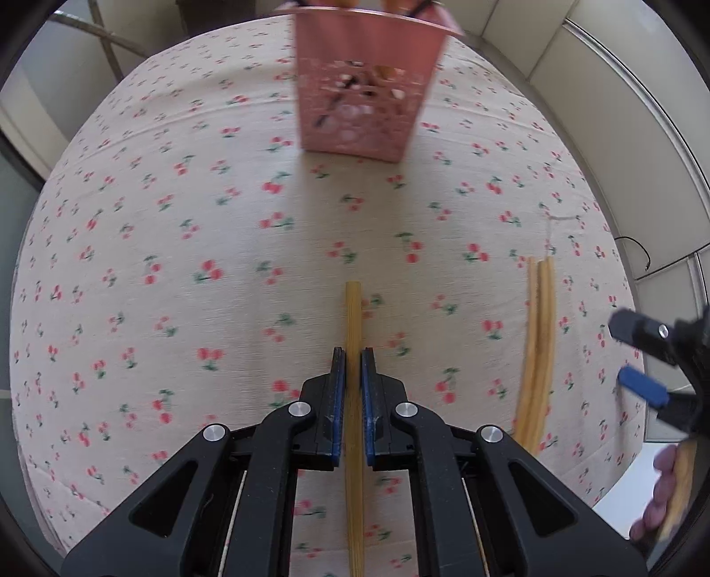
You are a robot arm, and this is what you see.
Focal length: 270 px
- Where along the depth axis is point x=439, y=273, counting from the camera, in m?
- 0.15 m.
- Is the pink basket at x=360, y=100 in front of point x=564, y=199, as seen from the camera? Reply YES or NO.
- YES.
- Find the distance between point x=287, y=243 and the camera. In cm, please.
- 14 cm.
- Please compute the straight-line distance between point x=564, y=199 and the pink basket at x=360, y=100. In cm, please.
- 20 cm.
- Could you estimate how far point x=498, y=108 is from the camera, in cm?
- 21 cm.
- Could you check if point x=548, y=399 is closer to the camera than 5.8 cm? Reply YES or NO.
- NO.
